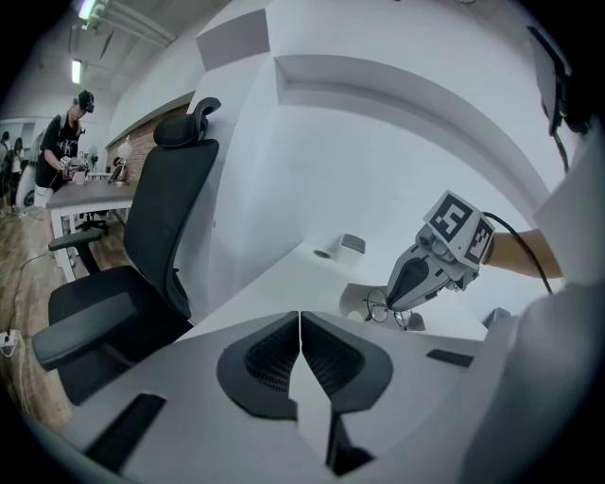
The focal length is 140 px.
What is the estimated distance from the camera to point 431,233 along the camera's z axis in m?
0.169

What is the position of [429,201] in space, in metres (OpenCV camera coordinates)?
(0.498, -0.160, 0.430)

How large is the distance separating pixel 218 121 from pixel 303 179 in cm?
39.7

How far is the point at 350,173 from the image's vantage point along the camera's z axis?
49.3 cm

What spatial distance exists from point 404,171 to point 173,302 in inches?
35.68

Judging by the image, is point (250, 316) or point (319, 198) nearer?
point (250, 316)

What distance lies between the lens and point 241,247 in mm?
689

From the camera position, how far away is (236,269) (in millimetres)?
717

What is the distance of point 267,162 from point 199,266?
20.94 inches

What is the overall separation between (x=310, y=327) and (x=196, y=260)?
0.628 metres

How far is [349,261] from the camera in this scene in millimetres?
446

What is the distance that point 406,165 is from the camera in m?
0.428

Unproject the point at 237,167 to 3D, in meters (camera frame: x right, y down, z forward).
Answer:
(-0.235, -0.281, 0.472)

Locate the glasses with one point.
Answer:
(384, 311)

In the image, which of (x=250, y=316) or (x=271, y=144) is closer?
(x=250, y=316)

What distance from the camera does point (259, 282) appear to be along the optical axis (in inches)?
9.69

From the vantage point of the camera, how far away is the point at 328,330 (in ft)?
0.250
